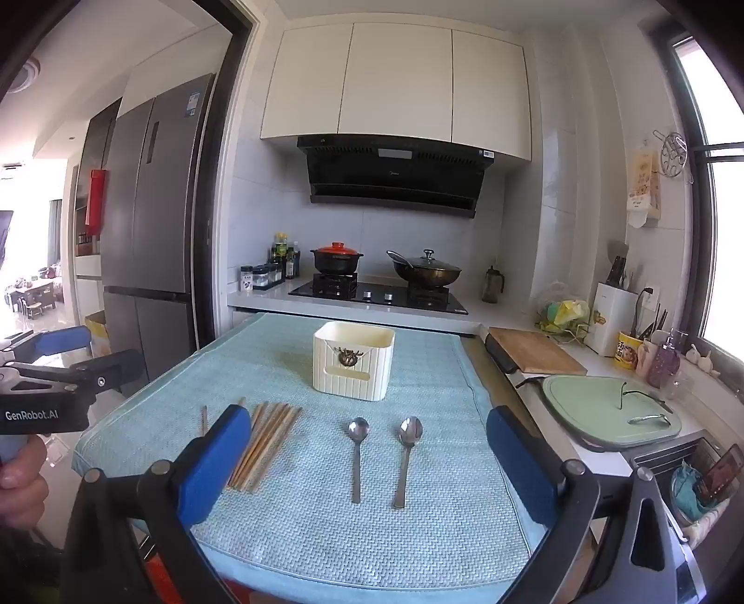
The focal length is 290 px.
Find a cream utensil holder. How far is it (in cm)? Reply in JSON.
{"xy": [352, 355], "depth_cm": 56.3}
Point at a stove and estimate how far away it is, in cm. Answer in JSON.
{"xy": [324, 286], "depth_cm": 129.2}
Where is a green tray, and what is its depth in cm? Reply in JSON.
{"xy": [585, 403], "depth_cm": 45.1}
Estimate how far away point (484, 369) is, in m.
0.77
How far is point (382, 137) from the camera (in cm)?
105.0
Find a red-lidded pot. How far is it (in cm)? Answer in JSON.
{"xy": [334, 259], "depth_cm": 125.6}
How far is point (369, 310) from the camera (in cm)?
105.8
